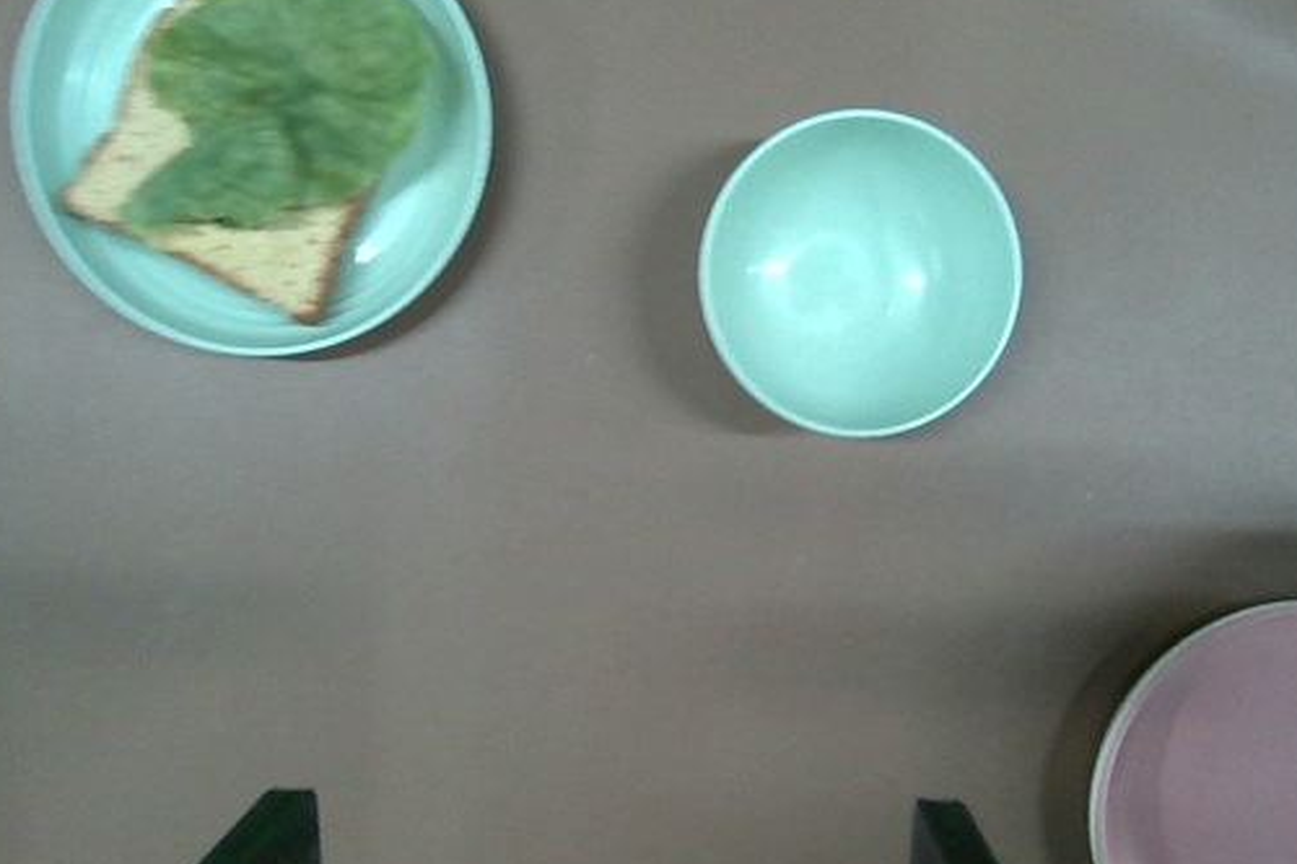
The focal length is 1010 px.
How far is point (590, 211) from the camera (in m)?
0.462
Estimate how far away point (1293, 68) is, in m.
0.475
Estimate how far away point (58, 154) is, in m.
0.431
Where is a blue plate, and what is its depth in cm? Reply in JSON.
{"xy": [97, 6], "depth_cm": 43.0}
